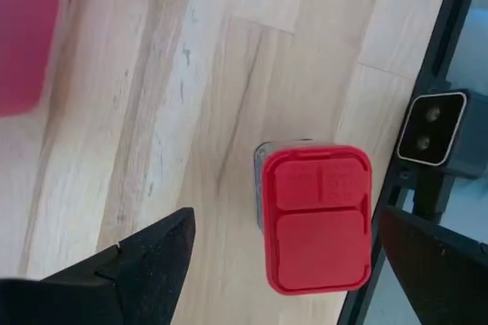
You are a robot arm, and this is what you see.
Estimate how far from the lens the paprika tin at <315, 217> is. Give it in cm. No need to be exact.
13 centimeters.
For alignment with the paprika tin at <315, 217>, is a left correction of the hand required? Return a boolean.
false
